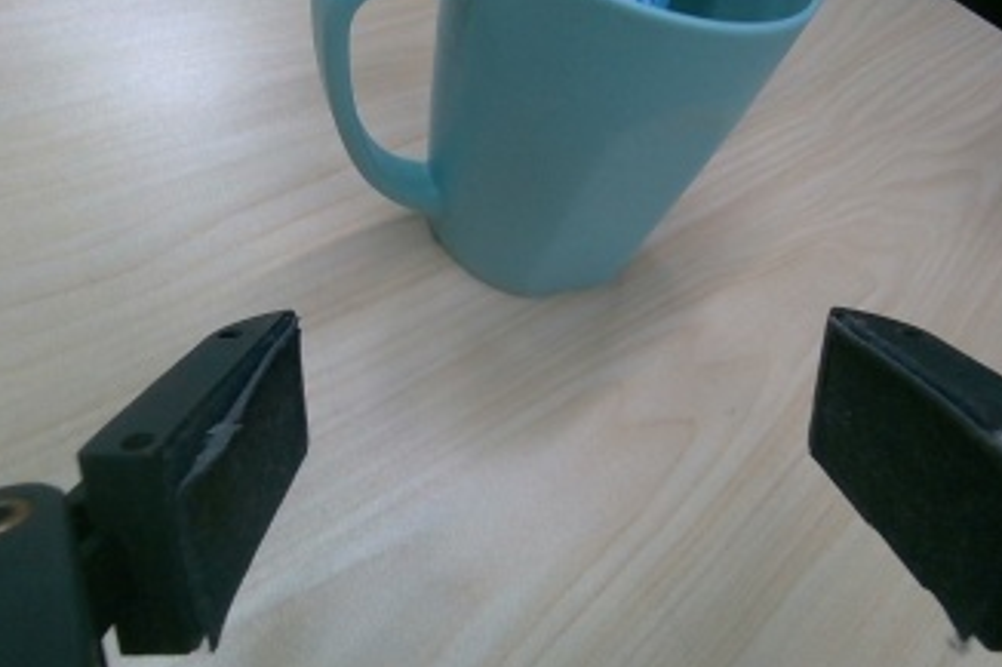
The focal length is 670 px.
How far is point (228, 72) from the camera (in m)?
0.234
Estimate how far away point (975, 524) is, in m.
0.068
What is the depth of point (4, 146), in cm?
19.2
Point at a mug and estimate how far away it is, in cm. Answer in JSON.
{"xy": [597, 87], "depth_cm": 13.9}
